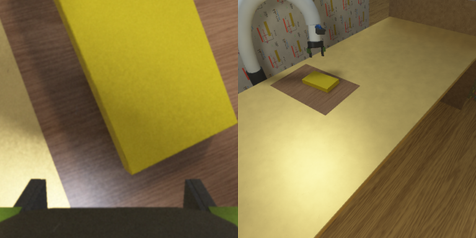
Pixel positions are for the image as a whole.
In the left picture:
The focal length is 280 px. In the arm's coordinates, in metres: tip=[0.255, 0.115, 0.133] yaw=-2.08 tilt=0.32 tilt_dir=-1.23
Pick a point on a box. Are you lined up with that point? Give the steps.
Box: at (138, 43)
Going straight down, the gripper lands at: (89, 160)
Offset right in the image ≈ 0.032 m
Offset up in the image ≈ 0.088 m
Image right, in the arm's axes = (cos(yaw), sin(yaw)) = (cos(-2.08), sin(-2.08)) = (-0.487, -0.873)
Image up, in the arm's axes = (-sin(yaw), cos(yaw)) = (0.873, -0.487)
Move = offset right × image right + offset up × image up = 0.032 × (-0.487, -0.873) + 0.088 × (0.873, -0.487) = (0.061, -0.071) m
New position = tip + move = (0.255, 0.115) + (0.061, -0.071) = (0.316, 0.044) m
Distance to move = √(0.061² + (-0.071)²) = 0.094 m
Lined up (within 0.02 m)? 0.094 ≥ 0.02, so no
